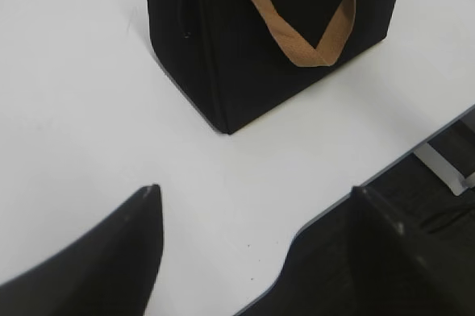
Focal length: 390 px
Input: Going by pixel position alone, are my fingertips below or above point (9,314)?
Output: The fingertips appear above point (9,314) in the shot.
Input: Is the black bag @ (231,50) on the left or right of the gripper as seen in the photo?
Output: The answer is left.
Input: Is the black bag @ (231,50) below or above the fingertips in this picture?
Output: In the picture, the black bag @ (231,50) is above the fingertips.
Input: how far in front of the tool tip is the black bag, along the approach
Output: Estimated 234 mm.
